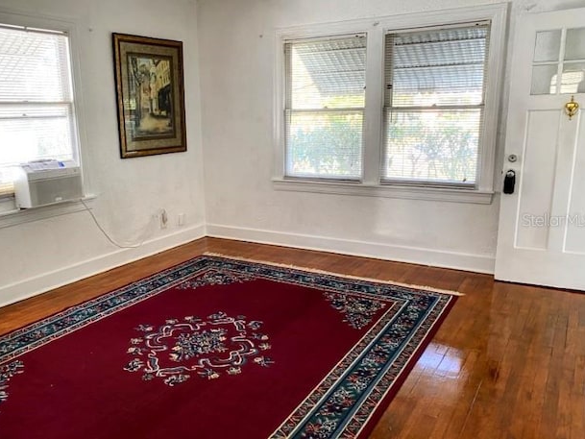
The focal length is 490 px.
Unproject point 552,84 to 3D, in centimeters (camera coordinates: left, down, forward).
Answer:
(-189, -99, 361)

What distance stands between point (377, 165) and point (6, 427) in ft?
11.1

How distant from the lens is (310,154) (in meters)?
4.84

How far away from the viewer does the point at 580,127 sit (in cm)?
358

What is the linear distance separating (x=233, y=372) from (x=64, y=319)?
139 centimetres

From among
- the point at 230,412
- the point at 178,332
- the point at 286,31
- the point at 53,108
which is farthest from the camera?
the point at 286,31

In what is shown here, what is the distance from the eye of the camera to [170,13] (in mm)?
4766

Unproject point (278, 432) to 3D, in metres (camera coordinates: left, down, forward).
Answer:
(0.06, 0.92, 2.12)

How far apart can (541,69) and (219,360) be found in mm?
3047

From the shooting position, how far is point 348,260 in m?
4.58

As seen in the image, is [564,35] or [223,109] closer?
[564,35]

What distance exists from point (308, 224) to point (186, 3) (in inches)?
99.5

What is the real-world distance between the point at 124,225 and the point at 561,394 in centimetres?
362

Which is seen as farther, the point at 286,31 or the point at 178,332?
the point at 286,31

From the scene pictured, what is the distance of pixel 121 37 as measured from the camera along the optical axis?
4.24m

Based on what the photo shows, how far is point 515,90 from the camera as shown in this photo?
3727 millimetres

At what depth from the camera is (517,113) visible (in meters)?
3.75

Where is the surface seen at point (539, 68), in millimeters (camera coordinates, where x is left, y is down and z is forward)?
(-1807, -1104, 3634)

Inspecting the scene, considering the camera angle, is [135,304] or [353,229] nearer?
[135,304]

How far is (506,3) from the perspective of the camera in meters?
3.77

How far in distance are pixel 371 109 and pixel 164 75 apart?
1998mm

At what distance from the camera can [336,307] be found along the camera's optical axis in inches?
136

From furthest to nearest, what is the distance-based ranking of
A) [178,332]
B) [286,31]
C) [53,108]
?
[286,31], [53,108], [178,332]
